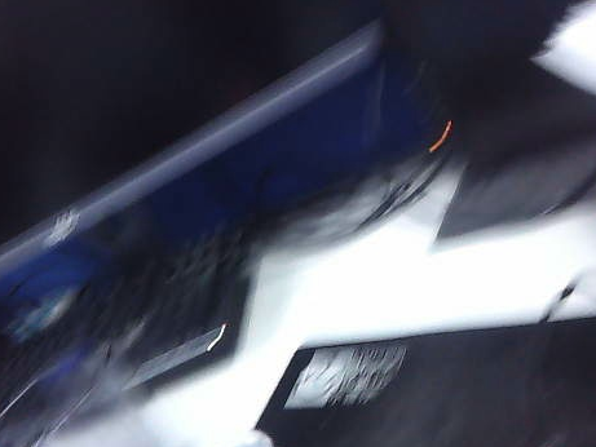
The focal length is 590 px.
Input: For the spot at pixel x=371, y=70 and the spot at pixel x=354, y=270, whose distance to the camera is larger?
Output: the spot at pixel x=371, y=70
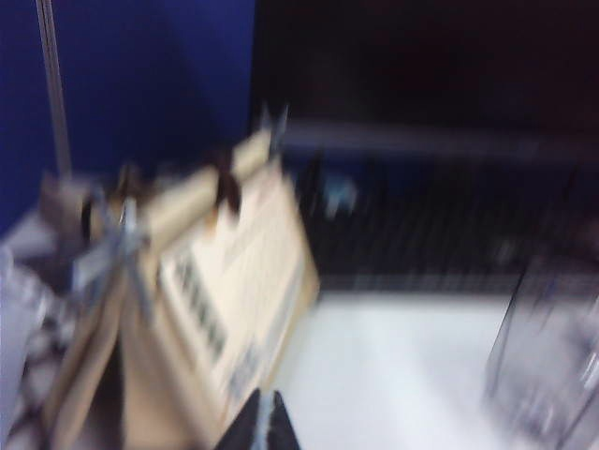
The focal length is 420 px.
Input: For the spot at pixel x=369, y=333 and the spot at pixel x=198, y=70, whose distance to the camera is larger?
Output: the spot at pixel x=198, y=70
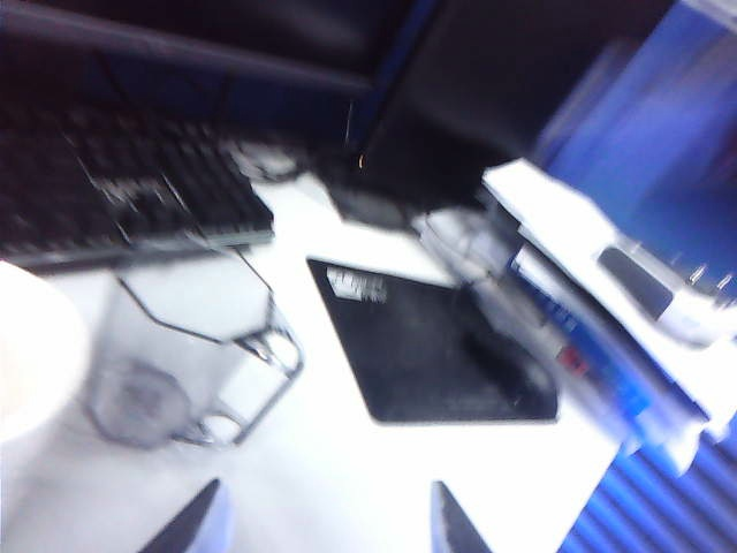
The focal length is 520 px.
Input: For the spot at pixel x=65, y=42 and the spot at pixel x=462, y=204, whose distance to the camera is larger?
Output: the spot at pixel x=462, y=204
